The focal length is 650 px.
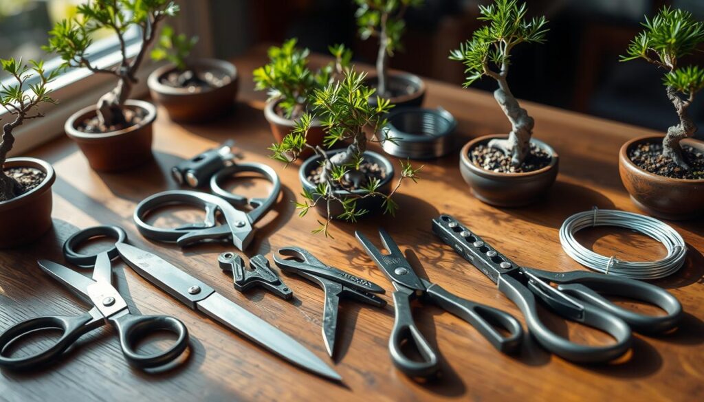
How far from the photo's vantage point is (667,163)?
0.97 metres

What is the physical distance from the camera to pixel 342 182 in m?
1.02

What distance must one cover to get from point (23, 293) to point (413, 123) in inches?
28.2

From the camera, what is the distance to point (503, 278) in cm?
85

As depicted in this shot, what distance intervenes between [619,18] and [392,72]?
49.1 inches

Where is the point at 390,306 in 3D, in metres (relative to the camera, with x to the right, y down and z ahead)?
(0.05, 0.14, 0.85)

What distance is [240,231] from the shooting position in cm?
97

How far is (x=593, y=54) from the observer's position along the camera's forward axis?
90.1 inches

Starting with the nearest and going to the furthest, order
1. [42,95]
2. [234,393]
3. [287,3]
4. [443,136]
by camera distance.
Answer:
[234,393]
[42,95]
[443,136]
[287,3]

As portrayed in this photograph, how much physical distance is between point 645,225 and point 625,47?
1.43 metres

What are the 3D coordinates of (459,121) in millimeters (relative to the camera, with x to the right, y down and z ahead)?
(215, -159, 1307)

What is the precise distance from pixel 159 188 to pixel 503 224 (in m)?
0.58

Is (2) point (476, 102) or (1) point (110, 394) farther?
(2) point (476, 102)

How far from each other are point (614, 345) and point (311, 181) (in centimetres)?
51

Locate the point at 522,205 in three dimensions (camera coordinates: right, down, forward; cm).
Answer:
(27, 1, 103)

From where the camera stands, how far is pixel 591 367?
74 cm

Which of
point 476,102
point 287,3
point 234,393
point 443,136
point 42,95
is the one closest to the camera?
point 234,393

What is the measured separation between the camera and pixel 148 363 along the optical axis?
76 centimetres

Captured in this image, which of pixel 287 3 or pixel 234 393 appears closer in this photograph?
pixel 234 393

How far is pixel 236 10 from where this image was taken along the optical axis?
195 centimetres

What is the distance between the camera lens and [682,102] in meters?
0.90

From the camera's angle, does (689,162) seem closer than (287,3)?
Yes
